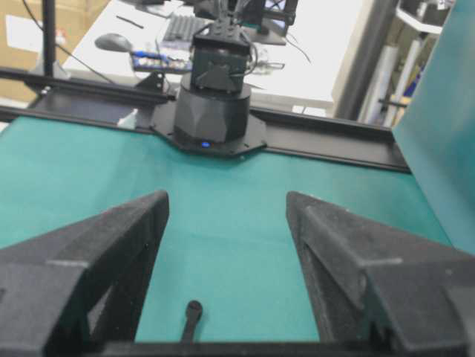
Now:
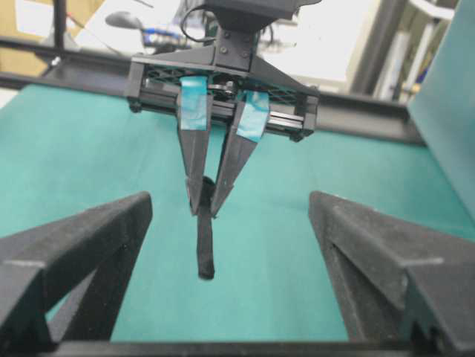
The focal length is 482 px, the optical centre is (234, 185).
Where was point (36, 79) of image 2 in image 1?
[26, 111]
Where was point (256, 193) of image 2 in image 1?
[243, 226]
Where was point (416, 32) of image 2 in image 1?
[404, 44]
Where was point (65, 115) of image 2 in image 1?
[55, 149]
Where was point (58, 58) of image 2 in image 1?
[47, 87]
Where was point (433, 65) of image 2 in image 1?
[416, 92]
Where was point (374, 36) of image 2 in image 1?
[362, 50]
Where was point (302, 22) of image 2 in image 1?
[290, 41]
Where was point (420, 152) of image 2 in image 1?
[404, 179]
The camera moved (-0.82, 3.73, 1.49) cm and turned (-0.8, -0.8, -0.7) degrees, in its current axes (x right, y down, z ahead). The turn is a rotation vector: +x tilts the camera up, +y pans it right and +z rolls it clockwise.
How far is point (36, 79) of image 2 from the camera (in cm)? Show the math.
Match in image 1: (26, 111)
Lens distortion: small
Corrected for the turn = (26, 111) rotated by (0.8, 0.8, 0.7) degrees = (34, 102)
Shift in y = 102 − 79 = 23 px
Pixels from centre = 102 − 185 = -83 px
Depth = (focal length × move down − pixels from centre × move ahead) / shift = (482 × 3.73 − (-83) × 1.49) / 23 = (1797.86 − (-123.67)) / 23 = 1921.53 / 23 = 83.5 cm
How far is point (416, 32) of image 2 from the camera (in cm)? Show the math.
Match in image 1: (404, 44)
Lens distortion: small
Corrected for the turn = (404, 44) rotated by (0.8, 0.8, 0.7) degrees = (414, 38)
Shift in y = 38 − 32 = 6 px, too small to triangulate
Depth ≈ 301.0 cm
